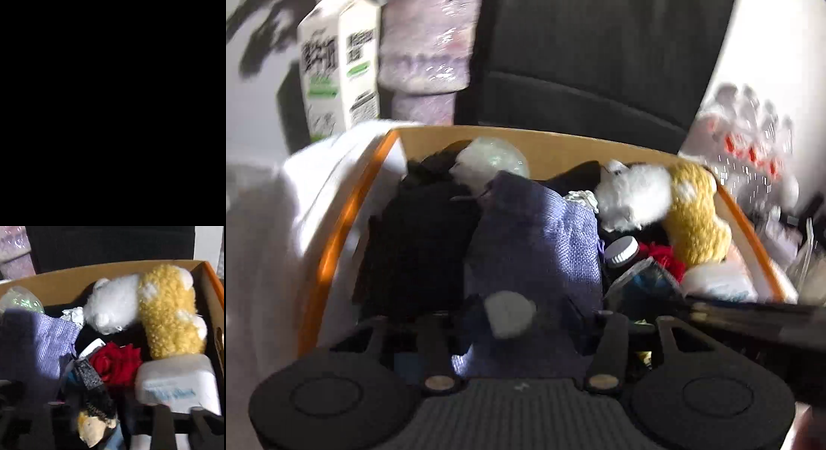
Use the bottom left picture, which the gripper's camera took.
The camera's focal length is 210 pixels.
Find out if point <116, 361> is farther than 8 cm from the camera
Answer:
Yep.
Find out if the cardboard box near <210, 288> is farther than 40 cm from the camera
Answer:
Nope.
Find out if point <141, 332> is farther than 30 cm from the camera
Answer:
Nope.
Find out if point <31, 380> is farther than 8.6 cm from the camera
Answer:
Yep.
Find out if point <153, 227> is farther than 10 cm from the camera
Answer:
Yep.
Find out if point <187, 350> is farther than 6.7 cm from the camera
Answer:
Yep.
